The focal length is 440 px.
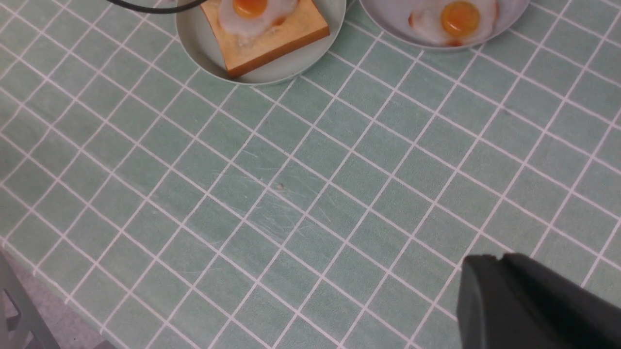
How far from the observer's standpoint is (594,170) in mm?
421

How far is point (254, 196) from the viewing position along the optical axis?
0.451 meters

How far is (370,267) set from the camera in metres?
0.419

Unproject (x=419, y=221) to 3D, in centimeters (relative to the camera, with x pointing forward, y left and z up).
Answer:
(42.5, -9.7, -3.8)

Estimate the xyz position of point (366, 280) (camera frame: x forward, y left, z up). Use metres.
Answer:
(0.416, -0.044, -0.093)

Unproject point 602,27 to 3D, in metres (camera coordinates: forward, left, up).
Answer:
(0.459, -0.295, 0.162)

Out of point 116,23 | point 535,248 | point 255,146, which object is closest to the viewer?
point 535,248

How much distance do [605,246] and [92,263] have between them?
49.3 centimetres

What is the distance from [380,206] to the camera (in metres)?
0.434

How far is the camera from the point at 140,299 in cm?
43.5

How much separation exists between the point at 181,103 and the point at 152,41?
0.303ft

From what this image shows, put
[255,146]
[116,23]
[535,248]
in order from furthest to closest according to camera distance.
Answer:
[116,23], [255,146], [535,248]

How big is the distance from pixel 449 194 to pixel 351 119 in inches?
4.95

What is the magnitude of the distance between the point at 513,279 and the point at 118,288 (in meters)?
0.430

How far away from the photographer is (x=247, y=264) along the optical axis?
1.418 ft

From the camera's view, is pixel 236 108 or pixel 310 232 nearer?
pixel 310 232

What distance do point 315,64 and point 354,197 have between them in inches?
6.21

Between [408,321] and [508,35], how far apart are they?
0.314 meters

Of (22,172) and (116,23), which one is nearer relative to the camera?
(22,172)

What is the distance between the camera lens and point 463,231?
41.8 cm

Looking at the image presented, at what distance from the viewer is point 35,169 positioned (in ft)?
1.596

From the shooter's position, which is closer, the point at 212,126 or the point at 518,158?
the point at 518,158

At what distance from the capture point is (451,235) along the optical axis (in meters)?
0.419
